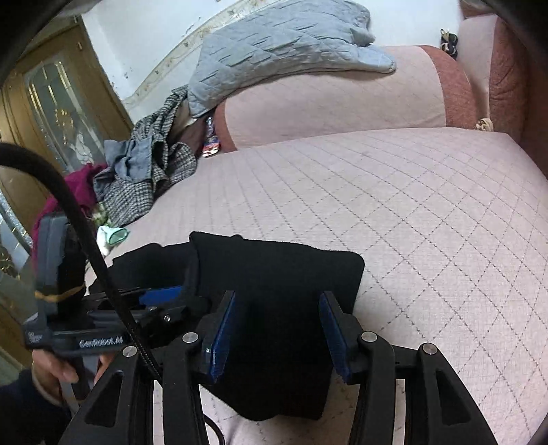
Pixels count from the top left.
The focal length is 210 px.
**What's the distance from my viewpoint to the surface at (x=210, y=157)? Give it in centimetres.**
70.6

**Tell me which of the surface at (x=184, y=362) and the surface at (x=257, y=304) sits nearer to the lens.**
surface at (x=184, y=362)

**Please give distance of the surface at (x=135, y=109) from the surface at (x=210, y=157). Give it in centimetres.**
101.4

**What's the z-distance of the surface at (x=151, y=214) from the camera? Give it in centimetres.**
51.0

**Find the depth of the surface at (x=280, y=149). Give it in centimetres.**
48.5

